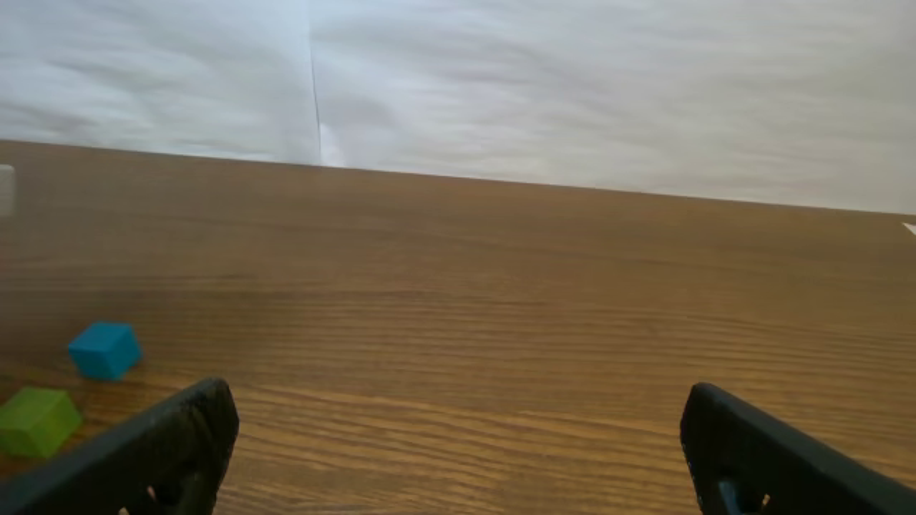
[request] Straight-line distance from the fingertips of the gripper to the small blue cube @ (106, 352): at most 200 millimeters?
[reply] No.
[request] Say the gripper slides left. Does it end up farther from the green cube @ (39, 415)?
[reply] No.
